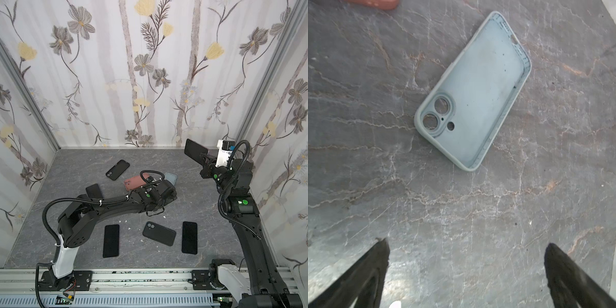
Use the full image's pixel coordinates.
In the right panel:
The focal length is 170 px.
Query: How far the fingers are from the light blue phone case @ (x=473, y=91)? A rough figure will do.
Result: ~13cm
